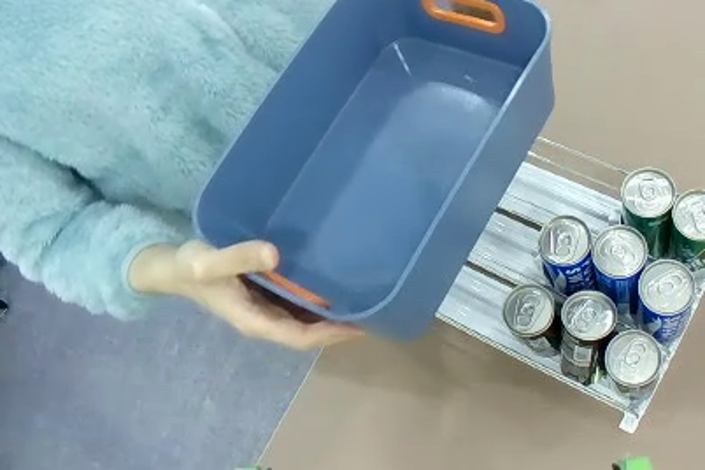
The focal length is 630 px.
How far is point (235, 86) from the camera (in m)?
0.621
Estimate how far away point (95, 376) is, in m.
1.998
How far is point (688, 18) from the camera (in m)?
0.769
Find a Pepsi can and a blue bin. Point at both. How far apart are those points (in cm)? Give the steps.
Pepsi can: pixel (565, 237), depth: about 58.4 cm
Blue bin: pixel (374, 163), depth: about 56.1 cm
Offset in the image plane: about 18.9 cm
Depth offset = 58.4 - 56.1 = 2.3 cm
Straight-line distance = sqrt(offset in the image plane^2 + depth offset^2) = sqrt(18.9^2 + 2.3^2) = 19.0 cm
